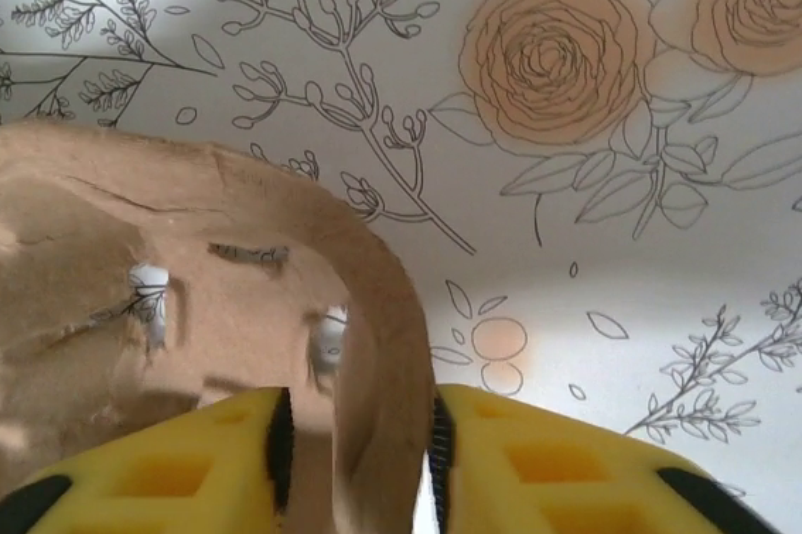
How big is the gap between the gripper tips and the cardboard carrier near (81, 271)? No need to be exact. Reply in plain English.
The cardboard carrier near (81, 271) is 0.07 metres away.
